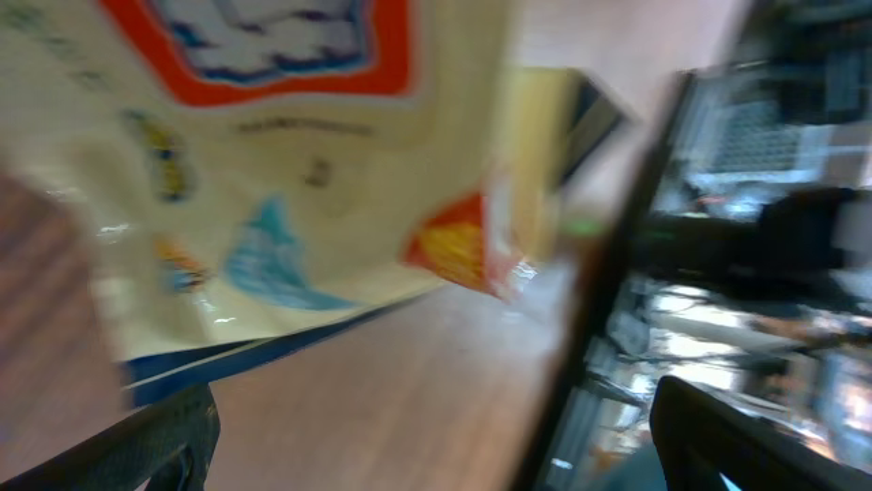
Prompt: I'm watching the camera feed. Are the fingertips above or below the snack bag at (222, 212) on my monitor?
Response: In the photo, the fingertips are below the snack bag at (222, 212).

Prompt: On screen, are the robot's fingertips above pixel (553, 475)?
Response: Yes.

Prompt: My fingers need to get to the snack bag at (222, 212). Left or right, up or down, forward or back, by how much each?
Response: Move 9.0 centimetres left, 0.3 centimetres up and 10.3 centimetres forward.

